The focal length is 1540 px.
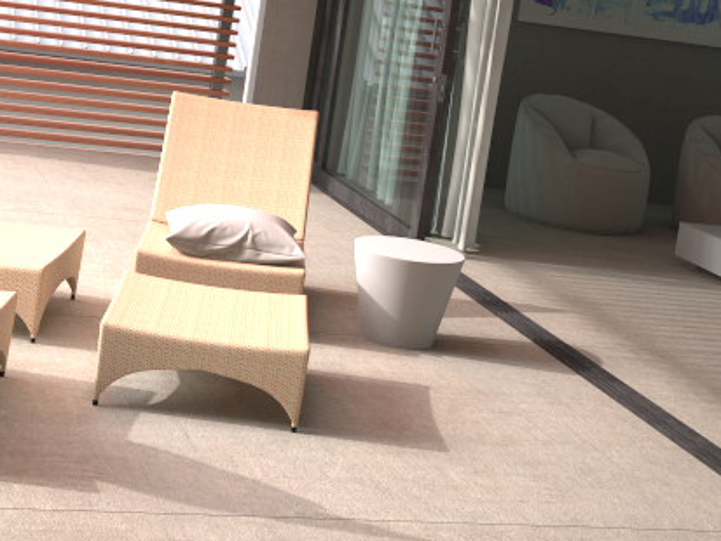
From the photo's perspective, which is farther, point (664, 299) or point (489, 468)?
point (664, 299)

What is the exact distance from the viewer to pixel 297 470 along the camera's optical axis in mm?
4927

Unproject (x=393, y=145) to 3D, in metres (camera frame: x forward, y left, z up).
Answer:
(8.97, -0.19, 0.73)

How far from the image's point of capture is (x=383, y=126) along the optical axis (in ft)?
30.1

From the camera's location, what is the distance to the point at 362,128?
9.52 metres

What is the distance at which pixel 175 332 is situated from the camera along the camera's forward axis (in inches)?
204

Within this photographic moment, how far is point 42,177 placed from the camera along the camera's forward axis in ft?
30.0

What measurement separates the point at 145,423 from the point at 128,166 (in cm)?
503

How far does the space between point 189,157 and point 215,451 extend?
240cm

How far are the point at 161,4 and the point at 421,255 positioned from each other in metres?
8.12

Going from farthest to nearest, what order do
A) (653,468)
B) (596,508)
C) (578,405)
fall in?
1. (578,405)
2. (653,468)
3. (596,508)

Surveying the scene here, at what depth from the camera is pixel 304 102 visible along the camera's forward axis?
10.7 meters

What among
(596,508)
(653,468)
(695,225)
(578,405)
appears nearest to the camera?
(596,508)

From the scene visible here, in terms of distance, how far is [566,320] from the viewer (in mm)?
7449

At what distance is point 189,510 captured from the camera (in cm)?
447

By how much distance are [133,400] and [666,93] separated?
713 centimetres

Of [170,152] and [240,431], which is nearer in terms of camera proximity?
[240,431]

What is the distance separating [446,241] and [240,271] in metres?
2.83

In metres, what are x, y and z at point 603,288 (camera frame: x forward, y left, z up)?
(8.31, -1.28, -0.09)

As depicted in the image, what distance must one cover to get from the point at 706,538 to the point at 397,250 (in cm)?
206

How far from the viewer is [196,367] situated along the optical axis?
5.19m

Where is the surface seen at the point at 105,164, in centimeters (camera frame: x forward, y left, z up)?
(989, 164, 68)

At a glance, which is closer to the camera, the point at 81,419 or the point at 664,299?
the point at 81,419
